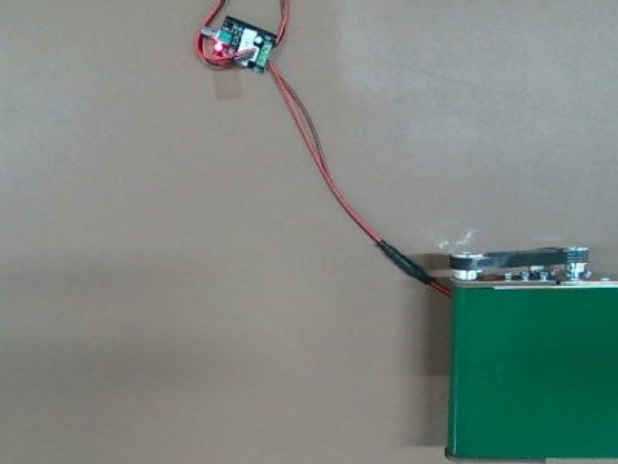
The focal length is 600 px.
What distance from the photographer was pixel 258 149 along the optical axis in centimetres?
55.4

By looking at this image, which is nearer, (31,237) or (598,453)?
(598,453)

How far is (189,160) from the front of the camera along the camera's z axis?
1.814 feet

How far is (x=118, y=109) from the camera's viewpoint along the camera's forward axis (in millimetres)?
546

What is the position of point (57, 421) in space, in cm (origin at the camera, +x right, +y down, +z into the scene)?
(-25.4, 19.2, 57.5)

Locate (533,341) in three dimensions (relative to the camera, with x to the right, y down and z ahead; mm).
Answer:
(184, 91, 509)

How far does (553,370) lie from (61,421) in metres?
0.46

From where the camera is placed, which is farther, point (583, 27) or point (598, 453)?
point (583, 27)

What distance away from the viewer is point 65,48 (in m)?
0.54

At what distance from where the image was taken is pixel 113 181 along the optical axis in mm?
553

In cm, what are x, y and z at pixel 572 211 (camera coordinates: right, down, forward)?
(23.7, -1.8, 56.7)

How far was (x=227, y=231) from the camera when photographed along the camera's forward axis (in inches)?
22.08

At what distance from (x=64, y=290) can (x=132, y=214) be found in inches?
4.01

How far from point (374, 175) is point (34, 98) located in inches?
12.74

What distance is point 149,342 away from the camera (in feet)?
1.87

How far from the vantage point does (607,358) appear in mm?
511

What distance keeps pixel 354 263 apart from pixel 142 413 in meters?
0.26

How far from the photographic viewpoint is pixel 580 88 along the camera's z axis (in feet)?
1.83

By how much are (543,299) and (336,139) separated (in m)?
0.22

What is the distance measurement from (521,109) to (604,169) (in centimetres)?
9.3

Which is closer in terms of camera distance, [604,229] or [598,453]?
[598,453]
